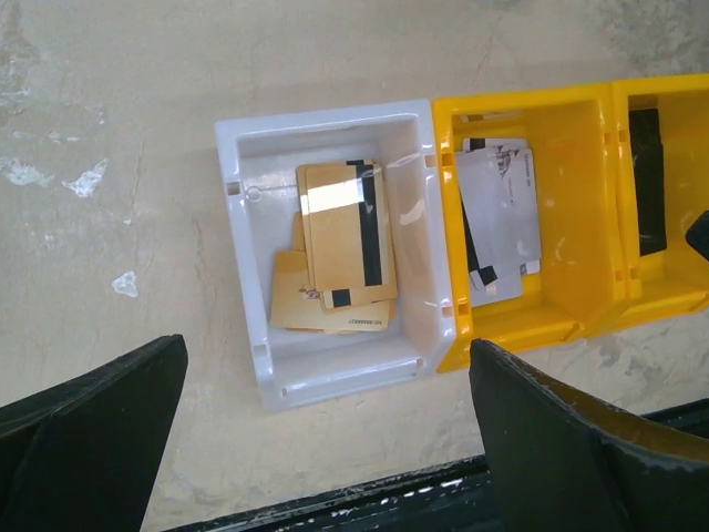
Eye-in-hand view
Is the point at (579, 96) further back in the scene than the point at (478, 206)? no
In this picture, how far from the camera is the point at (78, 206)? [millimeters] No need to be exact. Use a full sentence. Measured from the camera, the point at (78, 206) is 304 millimetres away.
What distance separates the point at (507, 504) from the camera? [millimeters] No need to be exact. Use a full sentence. Seen from the camera, the point at (507, 504) lies at a depth of 112 millimetres.
